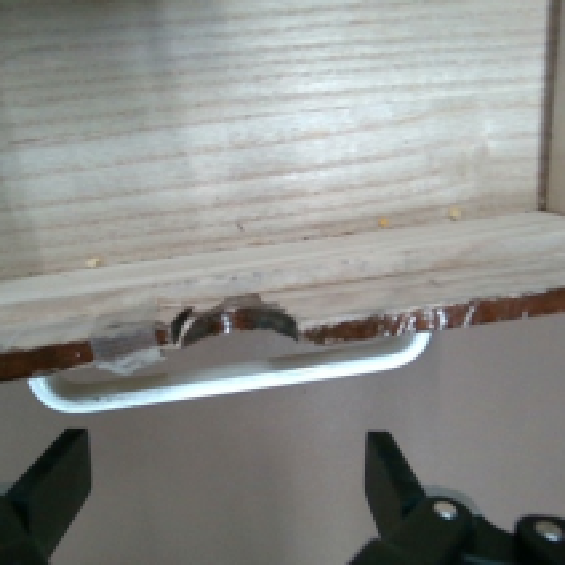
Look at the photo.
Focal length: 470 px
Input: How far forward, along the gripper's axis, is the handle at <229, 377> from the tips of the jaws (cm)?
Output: 3.3 cm
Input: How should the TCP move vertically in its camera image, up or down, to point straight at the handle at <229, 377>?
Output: up
